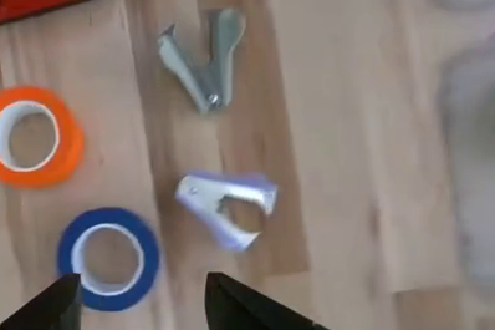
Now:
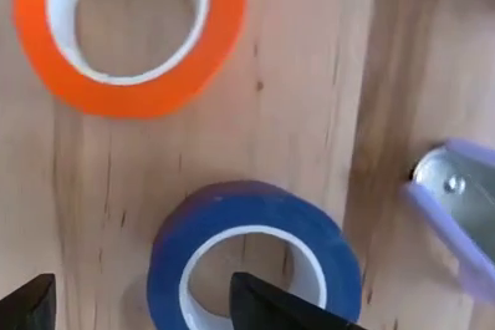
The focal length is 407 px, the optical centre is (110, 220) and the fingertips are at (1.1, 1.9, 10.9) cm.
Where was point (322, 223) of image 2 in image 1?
[137, 218]
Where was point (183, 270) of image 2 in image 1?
[72, 253]
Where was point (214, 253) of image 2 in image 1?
[87, 242]
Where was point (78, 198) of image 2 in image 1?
[23, 233]
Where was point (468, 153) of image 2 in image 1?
[199, 175]
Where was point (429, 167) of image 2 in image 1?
[183, 185]
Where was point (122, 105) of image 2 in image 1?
[32, 181]
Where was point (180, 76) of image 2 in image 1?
[53, 162]
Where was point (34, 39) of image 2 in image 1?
out of view
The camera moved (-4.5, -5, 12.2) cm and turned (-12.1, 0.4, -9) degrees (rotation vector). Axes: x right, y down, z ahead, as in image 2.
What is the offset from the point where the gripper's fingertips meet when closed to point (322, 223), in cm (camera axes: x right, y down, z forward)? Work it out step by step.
Match in image 1: (137, 218)
Lens distortion: small
Corrected for the turn = (137, 218) rotated by (12.1, -0.4, 9) degrees = (142, 135)
Disparity in x = 142 - 322 = -180 px
Pixels from centre = 142 - 110 = 32 px
Depth = (focal length · move right - pixels from centre · move ahead) / disparity = (407 · (-4.5) - 32 · 12.2) / (-180) = (-1831.5 - 390.4) / (-180) = -2221.9 / (-180) = 12.3 cm
Right of the camera = (x - centre x) · depth / focal length = (322 - 110) · 12.3 / 407 = 6.4 cm
Down from the camera = (y - centre y) · depth / focal length = (223 - 220) · 12.3 / 407 = 0.1 cm
Offset = (right, down, depth) - fingertips = (6.4, 0.1, 12.3) - (1.1, 1.9, 10.9) = (5.3, -1.8, 1.4) cm
Between the fingers? no
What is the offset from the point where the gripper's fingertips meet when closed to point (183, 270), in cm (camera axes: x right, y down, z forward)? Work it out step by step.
Match in image 1: (72, 253)
Lens distortion: small
Corrected for the turn = (72, 253) rotated by (12.1, -0.4, 9) degrees = (71, 160)
Disparity in x = 71 - 183 = -112 px
Pixels from centre = 71 - 110 = -39 px
Depth = (focal length · move right - pixels from centre · move ahead) / disparity = (407 · (-4.5) - (-39) · 12.2) / (-112) = (-1831.5 - (-475.8)) / (-112) = -1355.7 / (-112) = 12.1 cm
Right of the camera = (x - centre x) · depth / focal length = (183 - 110) · 12.1 / 407 = 2.2 cm
Down from the camera = (y - centre y) · depth / focal length = (270 - 220) · 12.1 / 407 = 1.5 cm
Offset = (right, down, depth) - fingertips = (2.2, 1.5, 12.1) - (1.1, 1.9, 10.9) = (1.1, -0.4, 1.2) cm
Between the fingers? maybe
